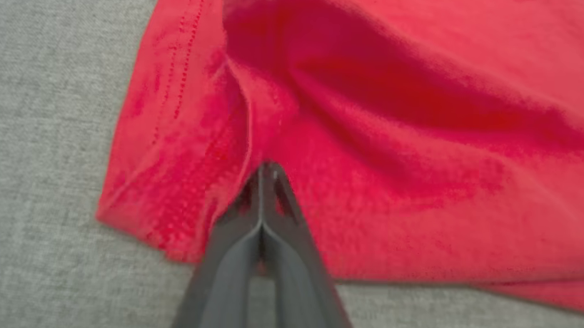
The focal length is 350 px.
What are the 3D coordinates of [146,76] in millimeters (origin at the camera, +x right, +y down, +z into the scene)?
(-47, -29, 108)

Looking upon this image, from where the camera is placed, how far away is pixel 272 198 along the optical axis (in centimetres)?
8.9

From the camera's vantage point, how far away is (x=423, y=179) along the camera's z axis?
11.2 cm

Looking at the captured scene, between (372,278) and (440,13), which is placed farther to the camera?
(440,13)

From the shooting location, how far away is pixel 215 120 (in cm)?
10.5

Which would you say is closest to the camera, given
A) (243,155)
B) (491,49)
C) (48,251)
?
(48,251)

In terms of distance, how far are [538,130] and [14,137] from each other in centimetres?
16.7

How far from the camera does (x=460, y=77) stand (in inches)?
4.14

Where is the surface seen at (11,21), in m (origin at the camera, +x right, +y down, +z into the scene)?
(-0.099, -0.051, 0.109)

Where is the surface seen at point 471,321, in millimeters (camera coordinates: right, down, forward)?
(49, 43, 101)

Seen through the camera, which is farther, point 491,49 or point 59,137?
point 491,49

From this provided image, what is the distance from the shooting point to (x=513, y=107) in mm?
116

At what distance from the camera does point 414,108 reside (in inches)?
4.41

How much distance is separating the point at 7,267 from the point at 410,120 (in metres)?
0.120

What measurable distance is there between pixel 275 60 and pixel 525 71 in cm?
11.2

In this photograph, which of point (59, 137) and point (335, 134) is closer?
point (59, 137)

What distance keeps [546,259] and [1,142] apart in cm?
16.1

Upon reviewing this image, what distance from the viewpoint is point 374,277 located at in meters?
0.099

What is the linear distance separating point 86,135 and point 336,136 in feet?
0.253

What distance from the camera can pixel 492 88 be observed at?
11.0 centimetres

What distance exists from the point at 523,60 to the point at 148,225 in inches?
6.46

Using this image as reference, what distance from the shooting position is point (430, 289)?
10.3 centimetres

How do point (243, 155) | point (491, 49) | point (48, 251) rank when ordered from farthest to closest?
1. point (491, 49)
2. point (243, 155)
3. point (48, 251)
